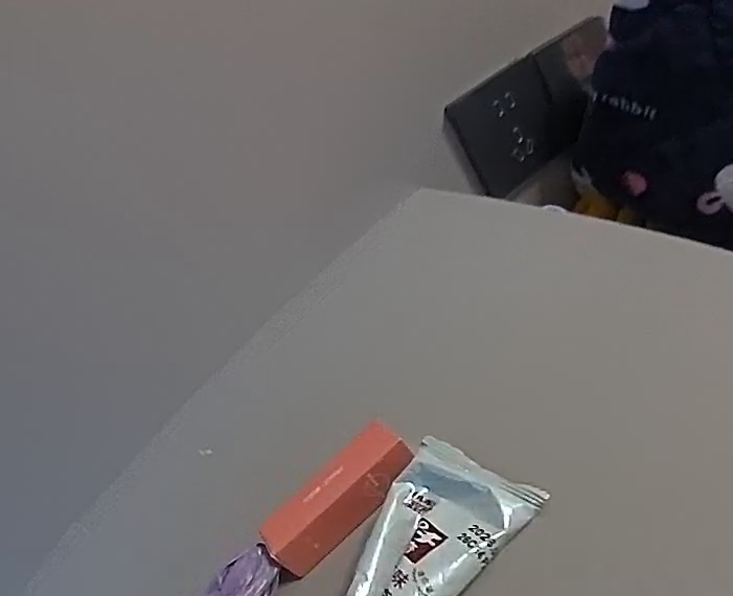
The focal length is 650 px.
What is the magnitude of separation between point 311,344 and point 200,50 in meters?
0.182

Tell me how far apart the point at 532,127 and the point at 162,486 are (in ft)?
1.154

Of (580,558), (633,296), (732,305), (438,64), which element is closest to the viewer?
(580,558)

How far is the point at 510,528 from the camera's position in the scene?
0.195m

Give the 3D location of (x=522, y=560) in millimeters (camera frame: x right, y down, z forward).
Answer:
(49, 83, 188)

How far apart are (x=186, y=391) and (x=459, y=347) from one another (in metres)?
0.185

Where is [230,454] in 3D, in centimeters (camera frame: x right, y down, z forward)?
(-7.1, 7.6, 31.8)

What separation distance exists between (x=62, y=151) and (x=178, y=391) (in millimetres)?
162

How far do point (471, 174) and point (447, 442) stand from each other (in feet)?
0.851

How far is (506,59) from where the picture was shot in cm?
44.6

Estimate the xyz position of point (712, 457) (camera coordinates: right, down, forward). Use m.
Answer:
(0.110, 0.047, 0.179)

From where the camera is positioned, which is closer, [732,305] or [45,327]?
[732,305]

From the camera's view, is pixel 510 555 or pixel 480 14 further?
pixel 480 14

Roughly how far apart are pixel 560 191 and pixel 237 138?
0.839 ft

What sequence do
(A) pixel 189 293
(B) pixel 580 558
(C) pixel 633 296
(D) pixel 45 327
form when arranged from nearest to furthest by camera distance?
(B) pixel 580 558, (C) pixel 633 296, (D) pixel 45 327, (A) pixel 189 293

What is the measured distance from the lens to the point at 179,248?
364mm

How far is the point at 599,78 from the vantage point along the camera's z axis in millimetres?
417

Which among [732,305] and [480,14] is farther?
[480,14]

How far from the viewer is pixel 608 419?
213 millimetres

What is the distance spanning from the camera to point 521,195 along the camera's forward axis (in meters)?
0.474

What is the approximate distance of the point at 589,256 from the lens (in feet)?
0.949

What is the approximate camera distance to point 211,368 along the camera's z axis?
39.0 centimetres

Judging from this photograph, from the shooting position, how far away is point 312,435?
0.293m
